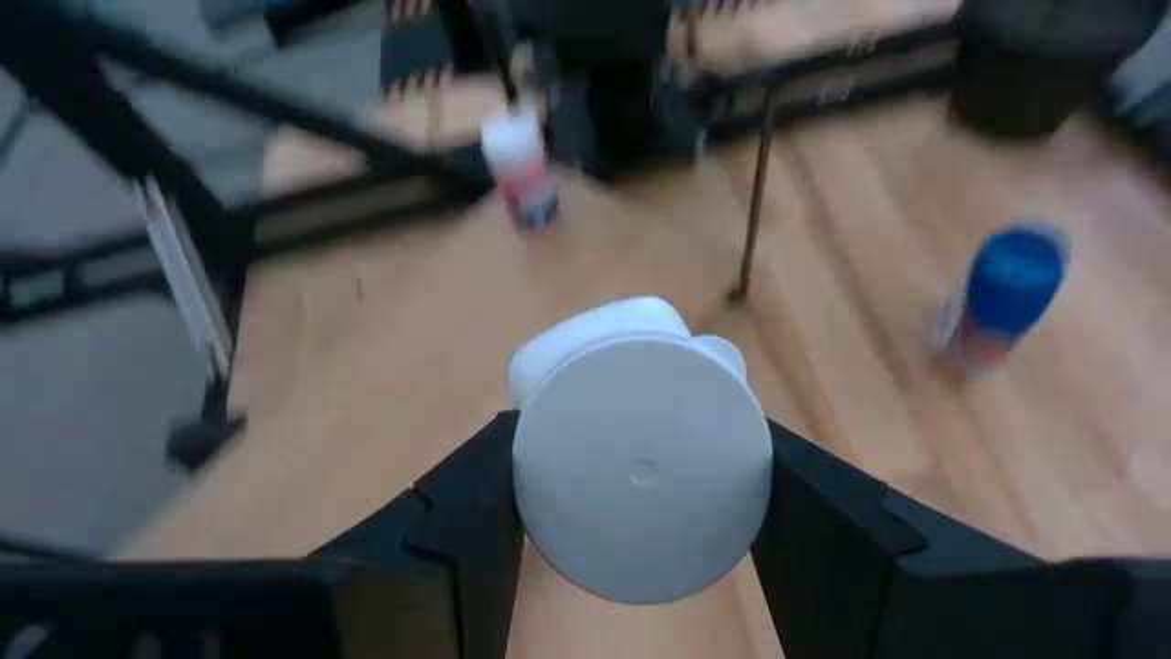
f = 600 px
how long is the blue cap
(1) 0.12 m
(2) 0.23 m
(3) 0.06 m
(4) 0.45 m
(3)

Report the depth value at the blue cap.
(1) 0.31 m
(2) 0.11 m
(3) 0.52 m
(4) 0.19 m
(1)

